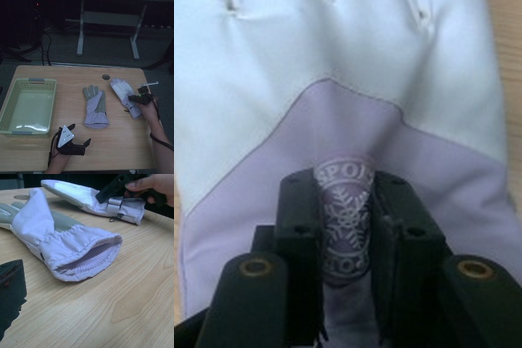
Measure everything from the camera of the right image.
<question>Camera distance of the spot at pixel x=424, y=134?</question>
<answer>The camera is 4.4 inches from the spot at pixel x=424, y=134.</answer>
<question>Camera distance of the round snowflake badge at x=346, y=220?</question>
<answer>The camera is 3.6 inches from the round snowflake badge at x=346, y=220.</answer>
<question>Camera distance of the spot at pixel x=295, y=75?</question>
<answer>The camera is 3.8 inches from the spot at pixel x=295, y=75.</answer>
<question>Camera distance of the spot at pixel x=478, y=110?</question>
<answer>The camera is 4.5 inches from the spot at pixel x=478, y=110.</answer>
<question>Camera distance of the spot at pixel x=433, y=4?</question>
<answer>The camera is 4.6 inches from the spot at pixel x=433, y=4.</answer>
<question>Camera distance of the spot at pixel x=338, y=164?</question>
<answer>The camera is 3.7 inches from the spot at pixel x=338, y=164.</answer>
